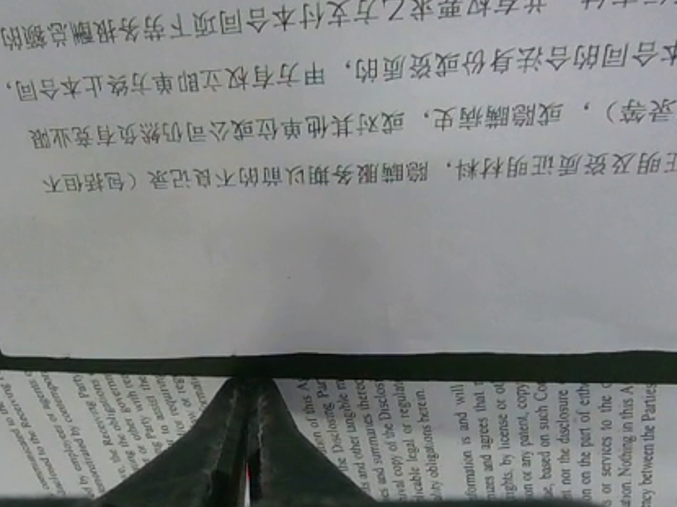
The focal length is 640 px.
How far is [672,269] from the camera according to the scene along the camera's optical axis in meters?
0.12

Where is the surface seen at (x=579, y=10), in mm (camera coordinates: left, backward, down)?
(-37, -105, -37)

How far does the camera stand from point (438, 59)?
0.11m

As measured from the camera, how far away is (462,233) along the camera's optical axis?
0.405ft

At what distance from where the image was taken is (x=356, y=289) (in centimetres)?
12.9

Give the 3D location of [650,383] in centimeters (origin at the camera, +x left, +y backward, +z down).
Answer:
(-6.5, -13.7, 2.7)

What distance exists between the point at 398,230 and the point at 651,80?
0.05 meters

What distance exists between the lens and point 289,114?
114mm

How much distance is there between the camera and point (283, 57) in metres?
0.11

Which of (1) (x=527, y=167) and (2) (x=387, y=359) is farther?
(2) (x=387, y=359)

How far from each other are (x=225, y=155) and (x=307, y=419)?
0.07m

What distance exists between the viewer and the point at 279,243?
0.415ft

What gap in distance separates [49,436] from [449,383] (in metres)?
0.10

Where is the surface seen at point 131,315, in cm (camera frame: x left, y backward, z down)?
(4.6, -13.8, 1.4)

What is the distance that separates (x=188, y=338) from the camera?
14.0 cm

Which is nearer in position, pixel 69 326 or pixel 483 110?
pixel 483 110

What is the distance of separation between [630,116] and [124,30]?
0.281ft

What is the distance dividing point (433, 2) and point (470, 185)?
0.103 feet

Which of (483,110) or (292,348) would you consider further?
(292,348)

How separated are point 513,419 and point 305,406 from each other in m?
0.05

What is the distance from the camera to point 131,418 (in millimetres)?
154
